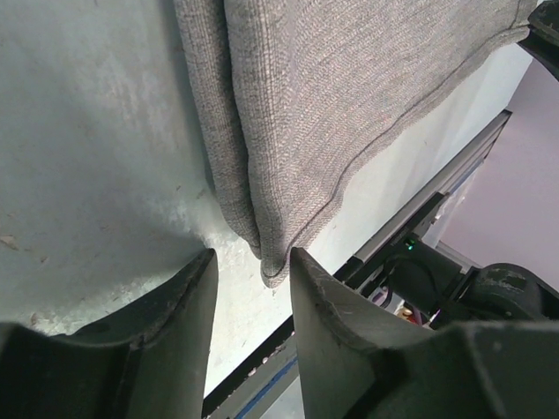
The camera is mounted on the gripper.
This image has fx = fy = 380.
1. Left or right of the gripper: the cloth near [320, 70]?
right
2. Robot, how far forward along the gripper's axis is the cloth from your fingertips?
around 3.8 cm
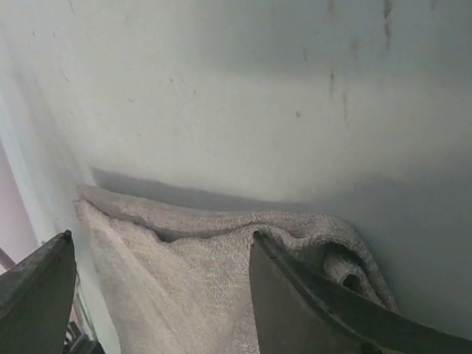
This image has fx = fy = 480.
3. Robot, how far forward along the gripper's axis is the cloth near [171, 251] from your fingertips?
around 2.8 cm
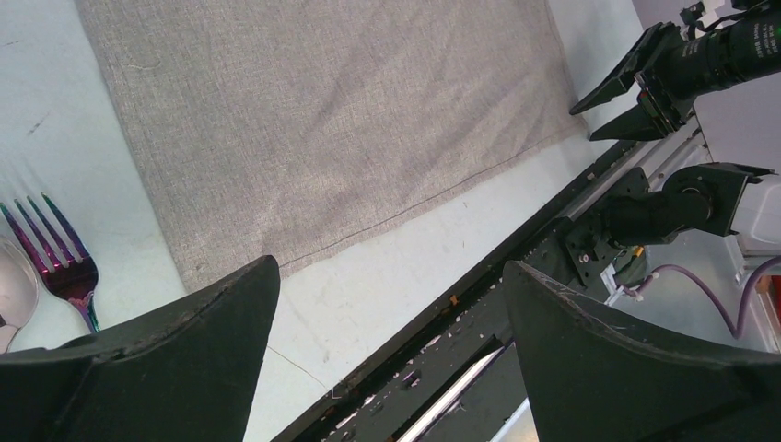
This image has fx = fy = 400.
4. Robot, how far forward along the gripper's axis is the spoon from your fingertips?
around 4.3 cm
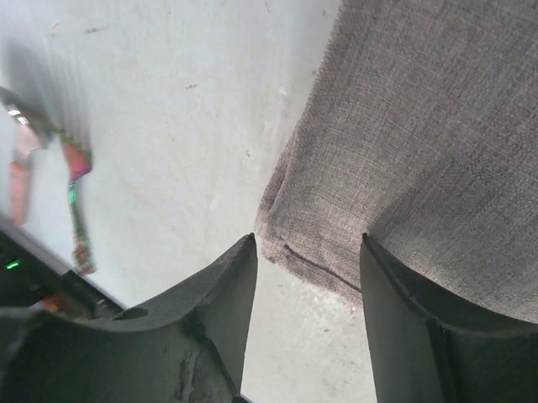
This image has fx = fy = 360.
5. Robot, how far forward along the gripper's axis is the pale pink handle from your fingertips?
around 10.7 cm
